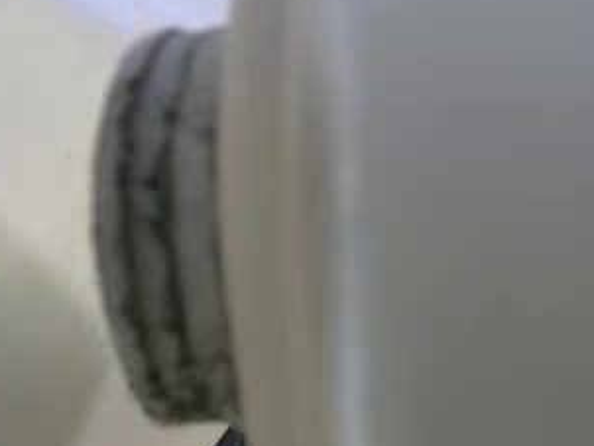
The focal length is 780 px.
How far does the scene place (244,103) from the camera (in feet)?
0.204

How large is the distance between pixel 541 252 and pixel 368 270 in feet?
0.043

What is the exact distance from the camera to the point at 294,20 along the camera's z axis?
0.206ft

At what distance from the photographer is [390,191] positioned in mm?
57

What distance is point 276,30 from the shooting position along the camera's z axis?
63mm

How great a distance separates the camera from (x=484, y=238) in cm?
5.7

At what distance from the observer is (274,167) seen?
0.060 meters

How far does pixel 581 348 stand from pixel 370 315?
1.6cm

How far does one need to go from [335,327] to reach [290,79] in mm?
19

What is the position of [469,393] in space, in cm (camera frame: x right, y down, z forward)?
(1.3, 1.3, 5.7)

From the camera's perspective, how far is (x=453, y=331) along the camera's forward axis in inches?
2.24

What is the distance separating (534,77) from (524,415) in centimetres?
2.6

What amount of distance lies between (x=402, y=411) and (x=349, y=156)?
0.020 meters

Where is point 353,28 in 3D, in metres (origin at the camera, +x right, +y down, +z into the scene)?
(0.004, -0.015, 0.062)

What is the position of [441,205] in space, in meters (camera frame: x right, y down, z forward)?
(0.011, -0.001, 0.057)

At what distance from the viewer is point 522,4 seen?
2.46 inches

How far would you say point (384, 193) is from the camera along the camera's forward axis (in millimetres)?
57
